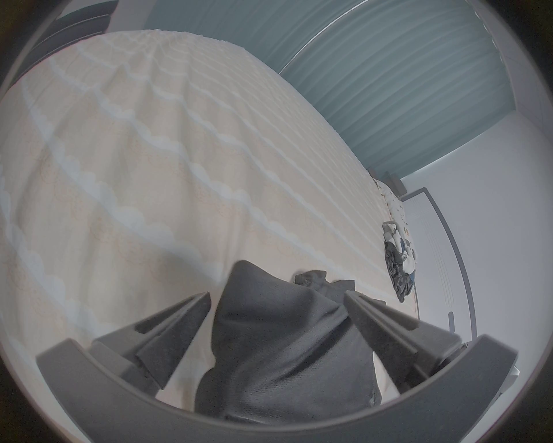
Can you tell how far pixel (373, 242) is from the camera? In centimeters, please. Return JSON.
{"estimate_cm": 44.2}
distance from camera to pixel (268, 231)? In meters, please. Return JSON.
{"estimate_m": 0.167}
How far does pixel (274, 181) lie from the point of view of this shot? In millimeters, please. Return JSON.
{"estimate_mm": 209}
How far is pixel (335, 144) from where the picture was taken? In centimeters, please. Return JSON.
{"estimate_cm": 68.0}
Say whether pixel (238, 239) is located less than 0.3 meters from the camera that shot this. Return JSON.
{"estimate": true}
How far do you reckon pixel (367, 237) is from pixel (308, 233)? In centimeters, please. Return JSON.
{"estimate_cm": 30.2}
